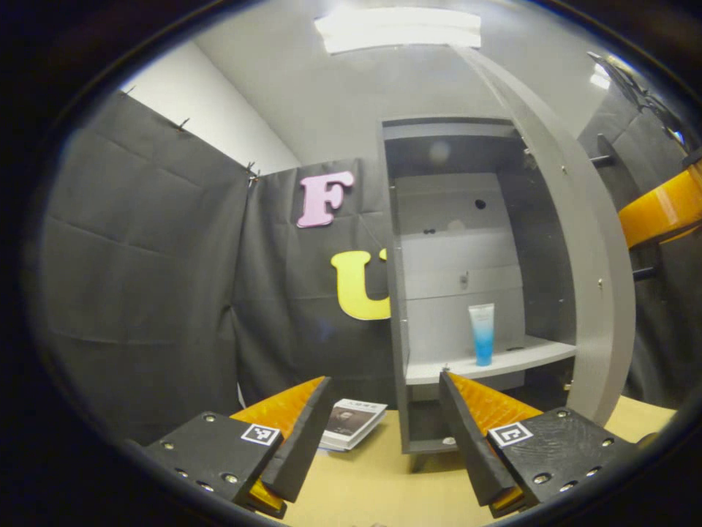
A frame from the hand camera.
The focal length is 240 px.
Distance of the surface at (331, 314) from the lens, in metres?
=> 0.908m
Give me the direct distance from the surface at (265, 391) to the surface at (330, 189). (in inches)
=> 45.9in
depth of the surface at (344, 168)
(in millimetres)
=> 1178mm
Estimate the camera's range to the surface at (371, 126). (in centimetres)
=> 214.7cm
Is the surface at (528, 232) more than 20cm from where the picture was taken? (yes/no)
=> yes
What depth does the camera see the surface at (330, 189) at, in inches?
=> 45.5in
